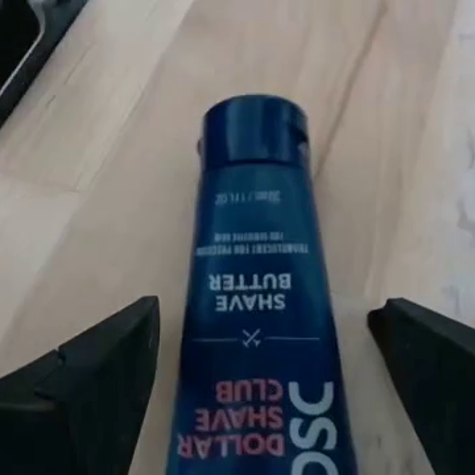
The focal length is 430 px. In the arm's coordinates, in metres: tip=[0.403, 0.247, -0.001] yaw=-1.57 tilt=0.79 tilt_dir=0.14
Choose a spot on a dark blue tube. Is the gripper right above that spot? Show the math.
Dark blue tube: pixel (260, 409)
Spot straight below the gripper: (267, 313)
Gap right in the image ≈ -0.002 m
Gap up in the image ≈ -0.024 m
Image right, in the arm's axes = (cos(yaw), sin(yaw)) = (cos(-1.57), sin(-1.57)) = (0.001, -1.000)
Image up, in the arm's axes = (-sin(yaw), cos(yaw)) = (1.000, 0.001)
Move = gap right * image right + gap up * image up = -0.002 * (0.001, -1.000) + (-0.024) * (1.000, 0.001) = (-0.024, 0.002) m
Target = tip + move = (0.403, 0.247) + (-0.024, 0.002) = (0.379, 0.249) m
Distance to move = sqrt((-0.024)^2 + 0.002^2) = 0.024 m
Lined up (within 0.02 m)? 0.024 >= 0.02, so no
